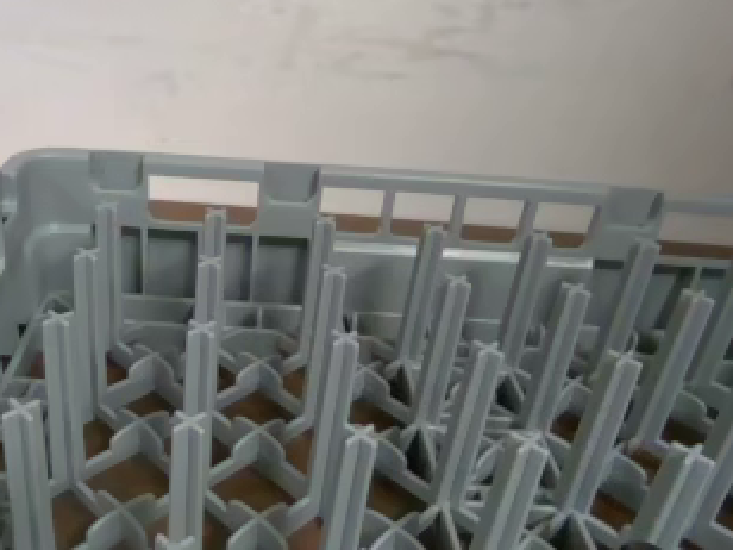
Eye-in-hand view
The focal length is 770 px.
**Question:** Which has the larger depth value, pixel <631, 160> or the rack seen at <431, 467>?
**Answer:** Pixel <631, 160>

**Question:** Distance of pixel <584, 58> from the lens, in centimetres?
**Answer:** Approx. 61.8 centimetres

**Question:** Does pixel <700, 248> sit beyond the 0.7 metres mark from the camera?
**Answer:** No

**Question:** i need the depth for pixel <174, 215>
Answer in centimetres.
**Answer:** Approx. 45.5 centimetres

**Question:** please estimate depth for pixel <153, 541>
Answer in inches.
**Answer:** Approx. 11.1 inches

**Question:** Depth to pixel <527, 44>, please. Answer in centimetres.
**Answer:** Approx. 60.7 centimetres

